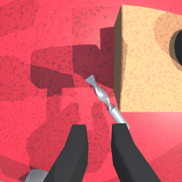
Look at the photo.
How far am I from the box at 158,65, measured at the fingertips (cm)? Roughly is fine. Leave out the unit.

6

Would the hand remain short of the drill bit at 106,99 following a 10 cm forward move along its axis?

nope

